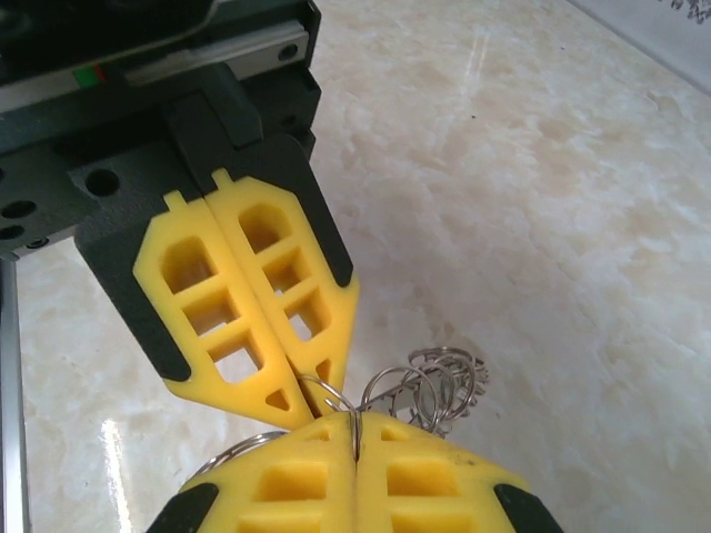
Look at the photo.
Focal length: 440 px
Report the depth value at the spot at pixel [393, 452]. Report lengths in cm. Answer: About 7.3 centimeters.
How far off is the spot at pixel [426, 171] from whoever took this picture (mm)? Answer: About 407 millimeters.
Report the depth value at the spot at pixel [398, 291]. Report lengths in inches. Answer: About 13.2 inches.
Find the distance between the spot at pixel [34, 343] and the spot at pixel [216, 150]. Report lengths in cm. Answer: About 29.2 centimeters.
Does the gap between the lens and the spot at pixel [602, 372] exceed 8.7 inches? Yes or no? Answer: Yes.
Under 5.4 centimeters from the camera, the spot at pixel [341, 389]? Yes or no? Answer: No.
